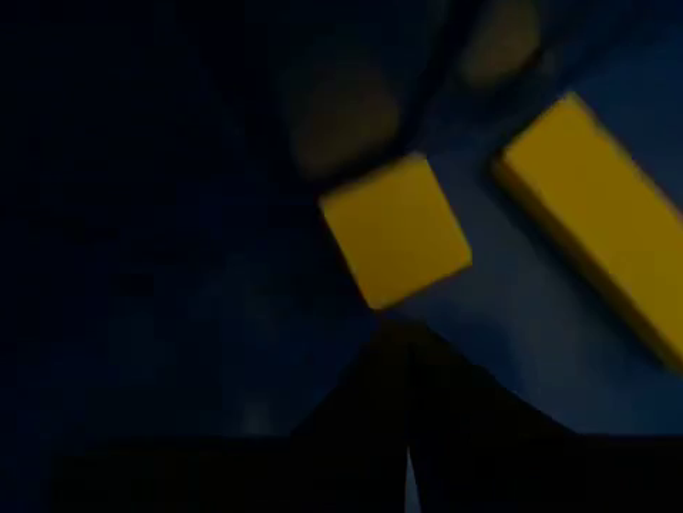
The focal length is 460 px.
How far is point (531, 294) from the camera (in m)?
0.141
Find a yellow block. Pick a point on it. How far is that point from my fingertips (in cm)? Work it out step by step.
Where the fingertips would meet: pixel (404, 341), depth ≈ 11.0 cm
Yellow block: pixel (565, 170), depth ≈ 13.3 cm
Forward = object depth − fingertip depth = 13.3 − 11.0 = 2.3 cm
Right of the fingertips ≈ 4.9 cm
Down from the fingertips ≈ -4.5 cm
Straight-line distance = √(forward² + right² + down²) = √(2.3² + 4.9² + (-4.5)²) = 7.0 cm
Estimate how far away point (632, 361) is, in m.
0.138
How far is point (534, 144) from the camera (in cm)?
13.3
